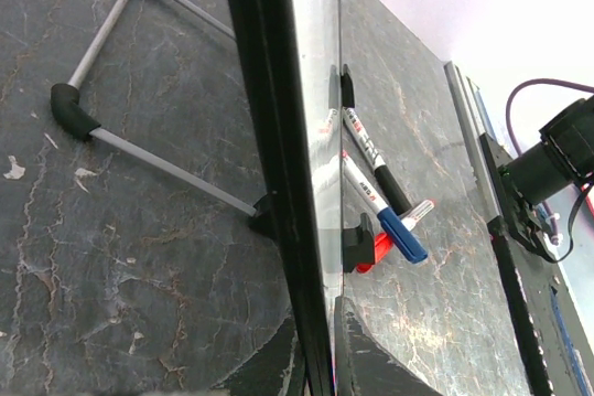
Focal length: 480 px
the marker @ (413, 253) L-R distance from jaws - right 2.2 inches
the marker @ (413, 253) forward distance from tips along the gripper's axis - 4.4 inches
